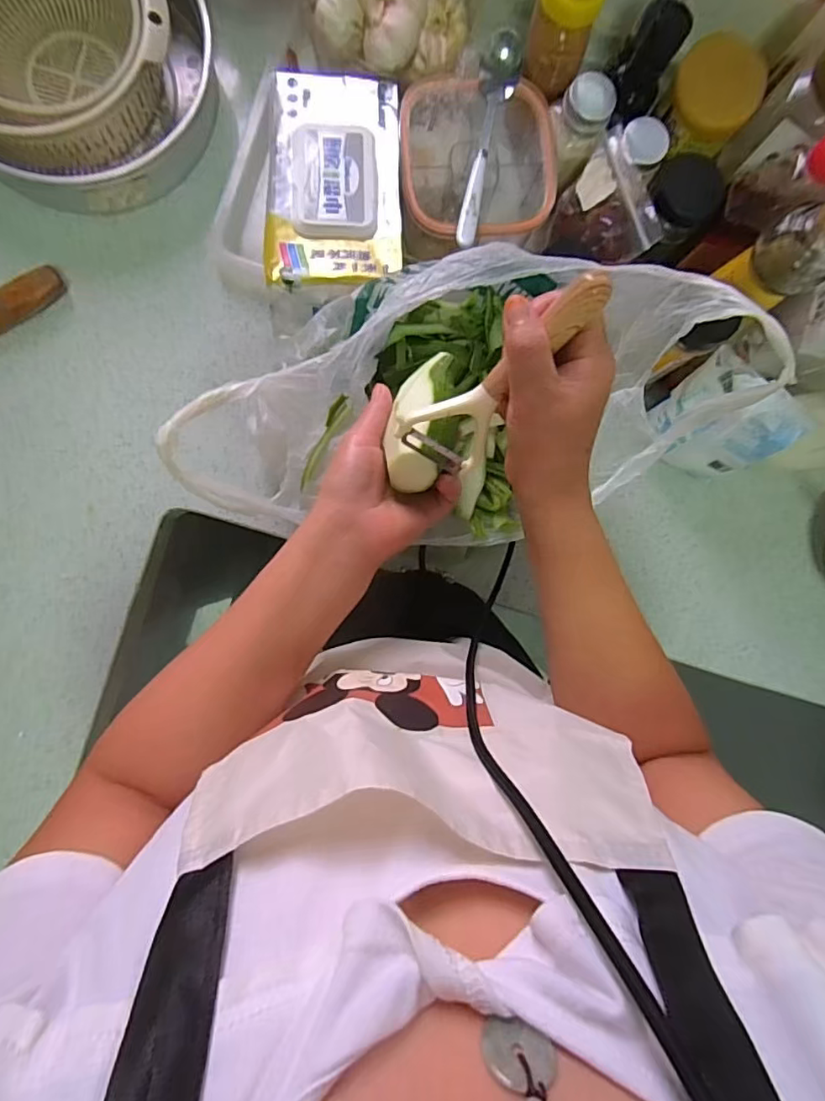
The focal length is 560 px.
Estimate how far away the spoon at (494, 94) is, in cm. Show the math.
Opposite edges: (506, 28), (470, 248)
Real span across the line of sight: about 19.1 cm
Span in pixels = sqrt((506 - 470)^2 + (248 - 28)^2) = 223 px
Depth = focal length * real span / span in pixels = 560 * 19.1 / 223 = 48.0 cm
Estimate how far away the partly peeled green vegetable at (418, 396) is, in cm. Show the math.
Opposite edges: (442, 352), (403, 494)
Real span across the line of sight: about 10.0 cm
Span in pixels = sqrt((442 - 403)^2 + (494 - 352)^2) = 147 px
Depth = focal length * real span / span in pixels = 560 * 10.0 / 147 = 38.1 cm
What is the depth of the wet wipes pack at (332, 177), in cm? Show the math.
Opposite edges: (333, 73), (332, 284)
Real span across the line of sight: about 18.3 cm
Span in pixels = sqrt((333 - 332)^2 + (284 - 73)^2) = 211 px
Depth = focal length * real span / span in pixels = 560 * 18.3 / 211 = 48.6 cm
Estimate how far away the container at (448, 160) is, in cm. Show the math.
Opposite edges: (448, 75), (448, 254)
Real span across the line of sight: about 17.1 cm
Span in pixels = 254 - 75 = 179 px
Depth = focal length * real span / span in pixels = 560 * 17.1 / 179 = 53.5 cm
